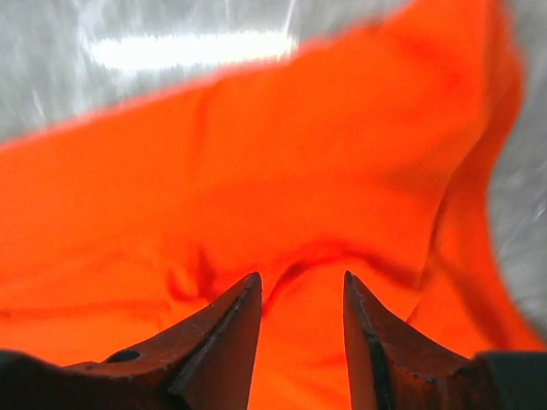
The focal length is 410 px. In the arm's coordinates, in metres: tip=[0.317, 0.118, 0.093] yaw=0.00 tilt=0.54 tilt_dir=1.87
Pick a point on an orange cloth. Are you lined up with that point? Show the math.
Orange cloth: pixel (326, 163)
Spot straight below the gripper: (332, 214)
Gap right in the image ≈ -0.004 m
Gap up in the image ≈ 0.029 m
Image right, in the arm's axes = (cos(yaw), sin(yaw)) = (cos(0.00), sin(0.00)) = (1.000, 0.000)
Image up, in the arm's axes = (-sin(yaw), cos(yaw)) = (0.000, 1.000)
Move = gap right * image right + gap up * image up = -0.004 * (1.000, 0.000) + 0.029 * (0.000, 1.000) = (-0.004, 0.029) m
New position = tip + move = (0.317, 0.118) + (-0.004, 0.029) = (0.313, 0.147) m
Distance to move = sqrt((-0.004)^2 + 0.029^2) = 0.029 m
Lined up (within 0.02 m)? 0.029 >= 0.02, so no
